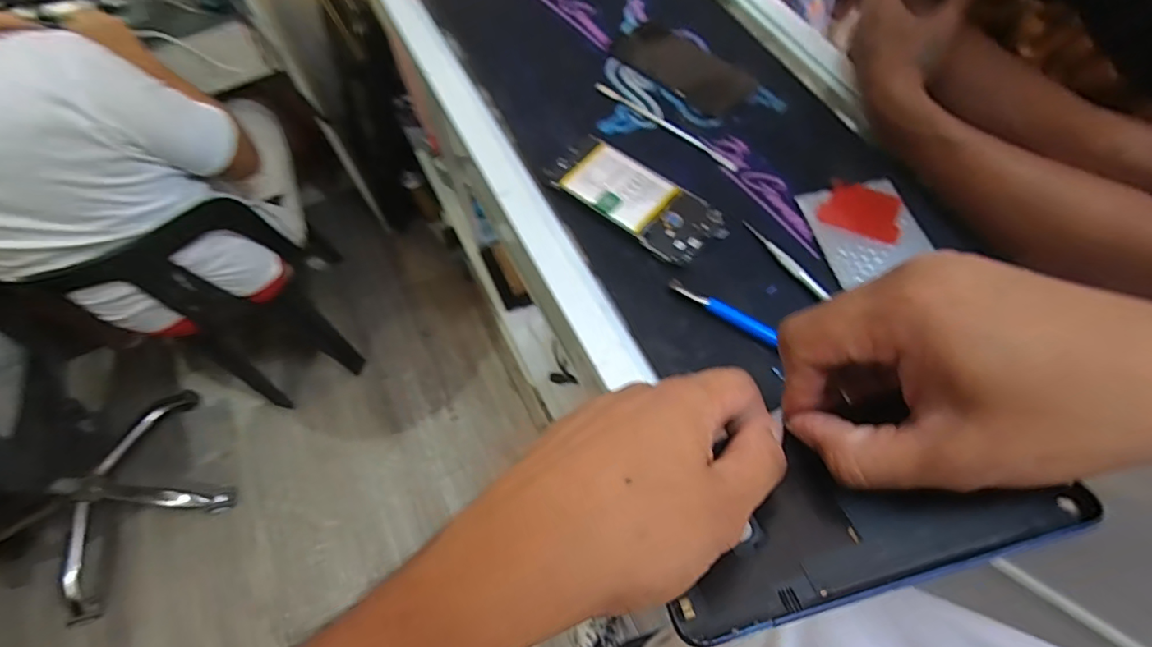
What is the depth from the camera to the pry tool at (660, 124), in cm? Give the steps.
Edge pixels: (596, 83), (737, 168)
Real size across the line of sight ≈ 16.4 cm
Size in pixels = sqrt((737 - 596)^2 + (168 - 83)^2) = 165 px
Focal length ≈ 510 px
Distance from the camera = focal length * real size / size in pixels = 510 * 16.4 / 165 = 50.7 cm
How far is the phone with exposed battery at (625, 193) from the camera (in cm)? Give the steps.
Edge pixels: (567, 152), (705, 245)
Real size across the line of sight ≈ 15.1 cm
Size in pixels = sqrt((705 - 567)^2 + (245 - 152)^2) = 166 px
Distance from the camera = focal length * real size / size in pixels = 510 * 15.1 / 166 = 46.4 cm
